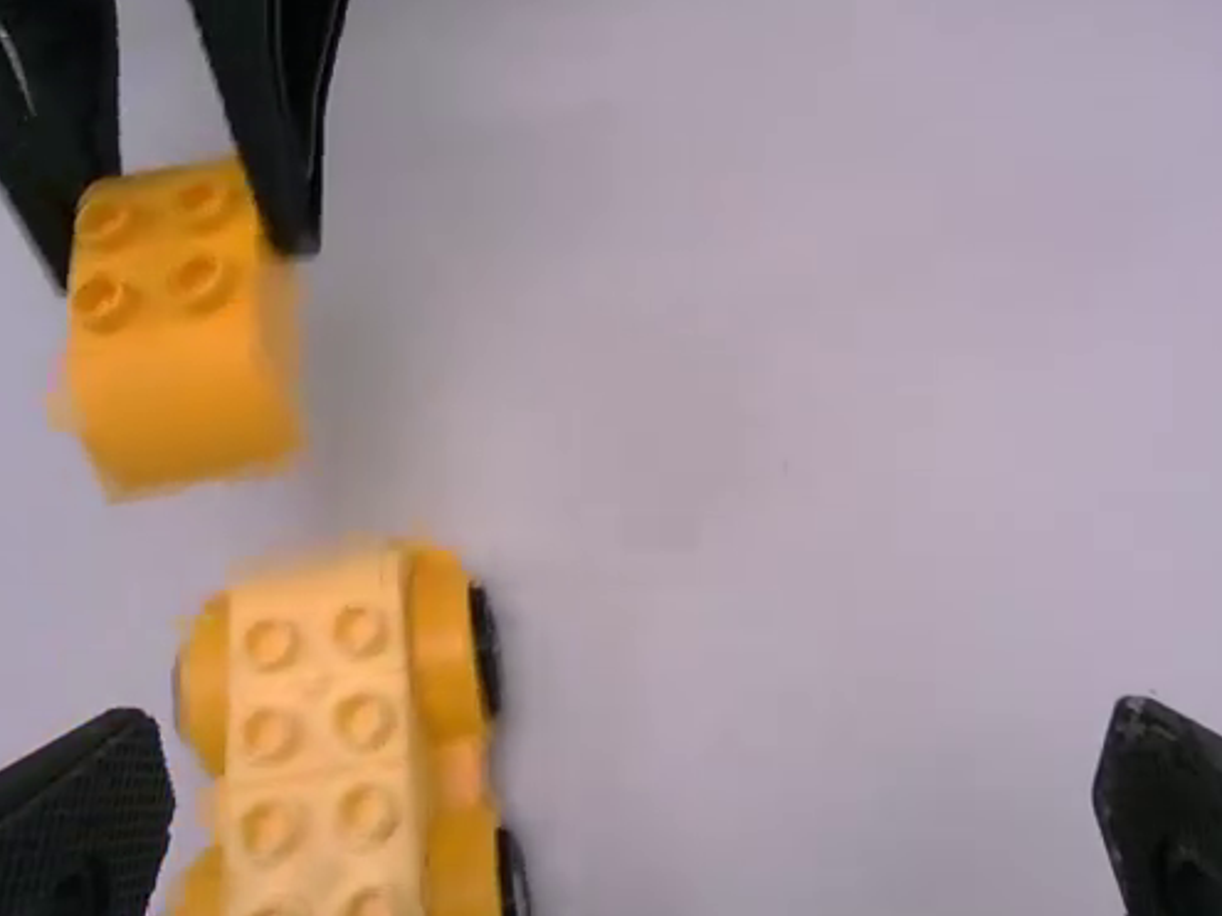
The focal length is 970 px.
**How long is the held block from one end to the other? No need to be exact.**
0.05 m.

